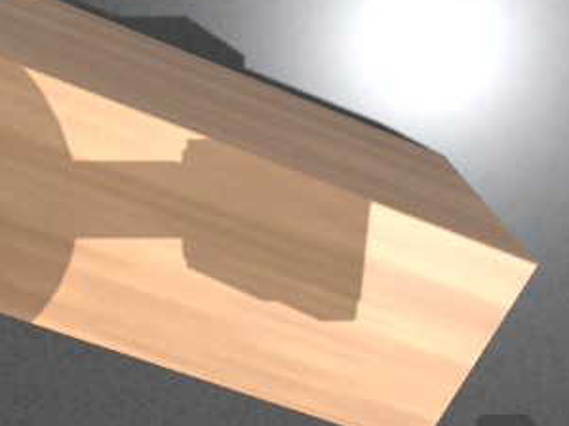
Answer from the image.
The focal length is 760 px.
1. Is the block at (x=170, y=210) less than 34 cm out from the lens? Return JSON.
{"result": true}
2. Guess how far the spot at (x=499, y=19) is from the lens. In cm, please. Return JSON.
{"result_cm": 21.3}
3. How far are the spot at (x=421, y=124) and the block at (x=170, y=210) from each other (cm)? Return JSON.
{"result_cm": 9.9}
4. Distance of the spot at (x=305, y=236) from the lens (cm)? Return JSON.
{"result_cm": 15.1}
